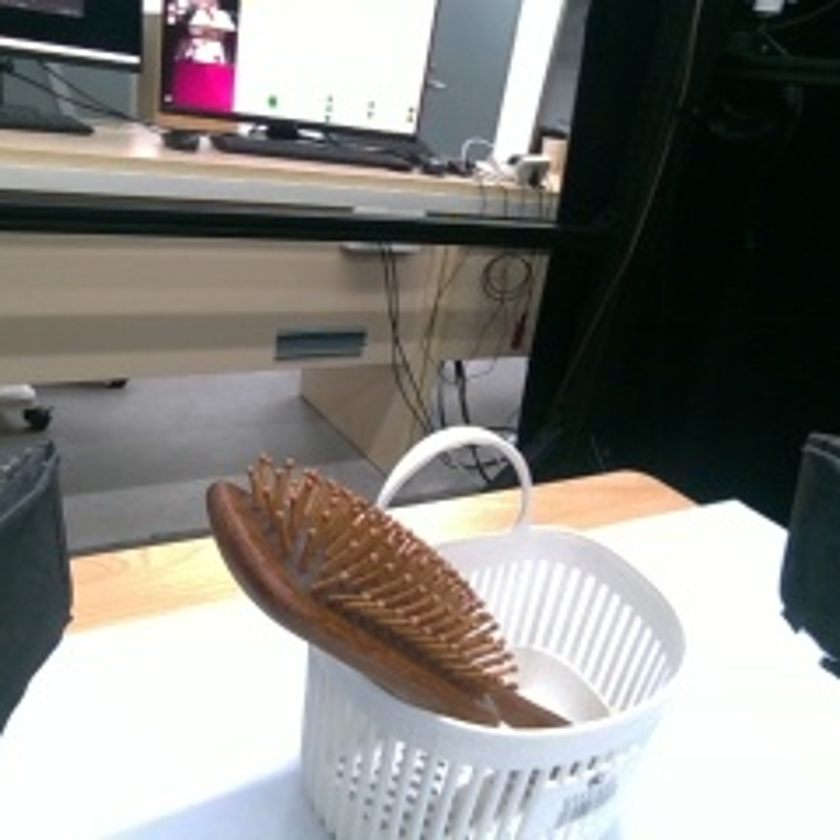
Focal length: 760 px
How long is the hairbrush at <334, 568> please?
12.4cm
nearer the camera? the white basket at <411, 775> or the hairbrush at <334, 568>
the hairbrush
